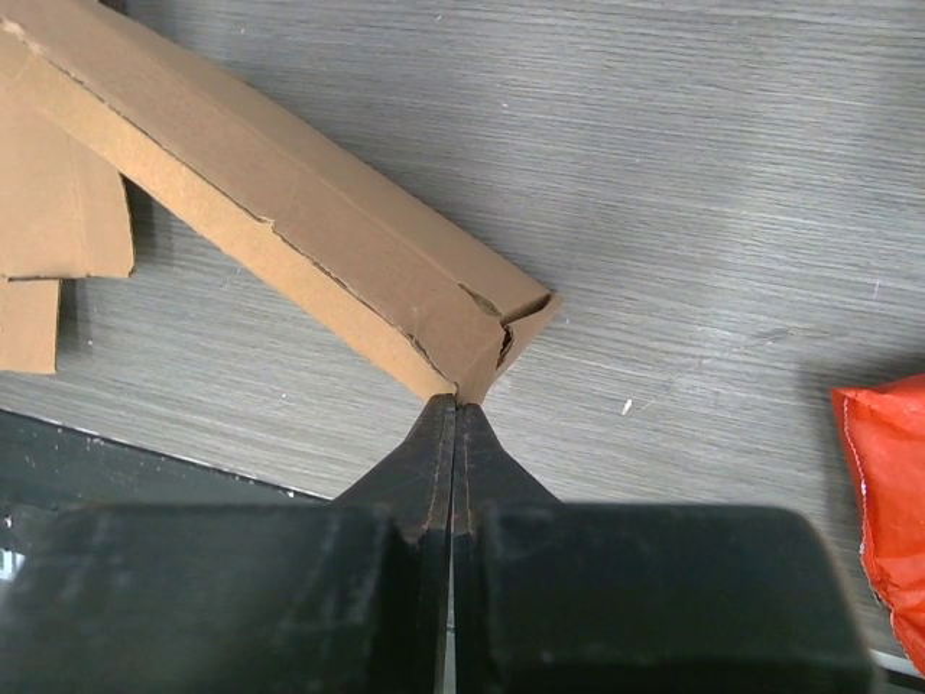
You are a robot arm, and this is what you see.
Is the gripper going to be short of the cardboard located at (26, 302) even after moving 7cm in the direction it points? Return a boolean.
True
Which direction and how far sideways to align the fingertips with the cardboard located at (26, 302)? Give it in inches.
10 to the left
